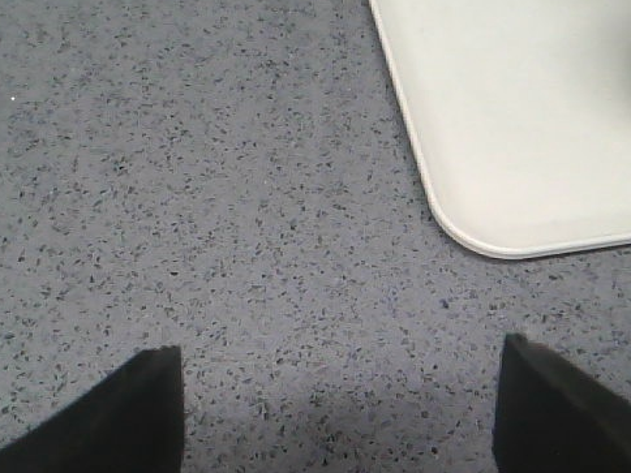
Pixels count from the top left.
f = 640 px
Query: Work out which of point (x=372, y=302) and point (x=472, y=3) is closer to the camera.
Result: point (x=372, y=302)
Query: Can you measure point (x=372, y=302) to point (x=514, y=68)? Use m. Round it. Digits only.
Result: 0.16
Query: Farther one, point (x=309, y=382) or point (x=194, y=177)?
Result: point (x=194, y=177)
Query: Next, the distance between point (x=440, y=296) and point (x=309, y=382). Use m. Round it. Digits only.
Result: 0.07
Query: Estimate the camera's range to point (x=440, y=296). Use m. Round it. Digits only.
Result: 0.27
